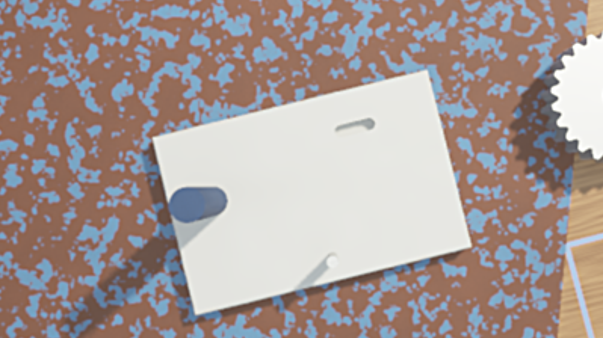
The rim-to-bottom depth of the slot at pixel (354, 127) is 0.2 inches.
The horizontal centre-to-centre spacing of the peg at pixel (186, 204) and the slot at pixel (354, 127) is 2.5 inches.
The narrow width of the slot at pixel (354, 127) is 0.2 inches.
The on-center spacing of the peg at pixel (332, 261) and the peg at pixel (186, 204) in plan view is 2.1 inches.
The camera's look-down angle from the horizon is 88°.
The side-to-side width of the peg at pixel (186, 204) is 0.5 inches.
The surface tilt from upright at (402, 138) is 90°.
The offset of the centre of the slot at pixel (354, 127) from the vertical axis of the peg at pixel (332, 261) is 2.1 inches.
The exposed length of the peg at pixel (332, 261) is 0.8 inches.
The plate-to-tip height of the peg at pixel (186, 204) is 2.5 inches.
